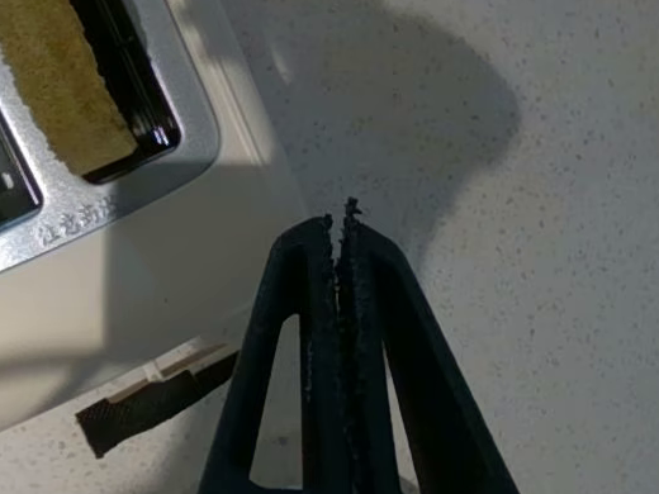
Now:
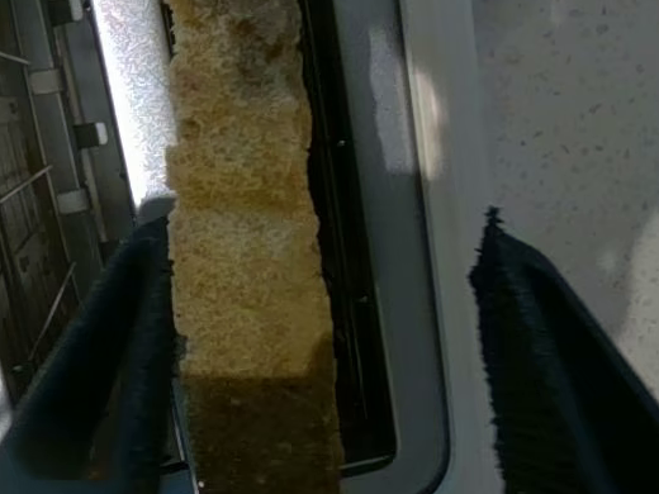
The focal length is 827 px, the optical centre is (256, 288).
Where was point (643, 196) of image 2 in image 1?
[392, 22]
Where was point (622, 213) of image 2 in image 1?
[380, 38]
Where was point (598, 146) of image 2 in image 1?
out of view
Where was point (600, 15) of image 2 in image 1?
out of view
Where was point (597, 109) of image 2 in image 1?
out of view
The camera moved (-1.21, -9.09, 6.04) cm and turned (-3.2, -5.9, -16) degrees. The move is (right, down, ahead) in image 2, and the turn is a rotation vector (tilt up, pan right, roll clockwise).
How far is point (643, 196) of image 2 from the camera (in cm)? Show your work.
In image 1: (392, 22)
Lens distortion: small
Without the rotation = (392, 22) rotated by (3.2, 5.9, 16) degrees = (562, 25)
Parallax in y = 25 - 196 = -171 px
Pixels from centre = 25 - 288 = -263 px
Depth = (focal length * move down - pixels from centre * move ahead) / parallax = (827 * (-9.09) - (-263) * 6.04) / (-171) = (-7517.43 - (-1588.52)) / (-171) = -5928.91 / (-171) = 34.7 cm
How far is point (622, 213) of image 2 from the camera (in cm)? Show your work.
In image 1: (380, 38)
Lens distortion: small
Without the rotation = (380, 38) rotated by (3.2, 5.9, 16) degrees = (545, 38)
Parallax in y = 38 - 213 = -175 px
Pixels from centre = 38 - 288 = -250 px
Depth = (focal length * move down - pixels from centre * move ahead) / parallax = (827 * (-9.09) - (-250) * 6.04) / (-175) = (-7517.43 - (-1510)) / (-175) = -6007.43 / (-175) = 34.3 cm
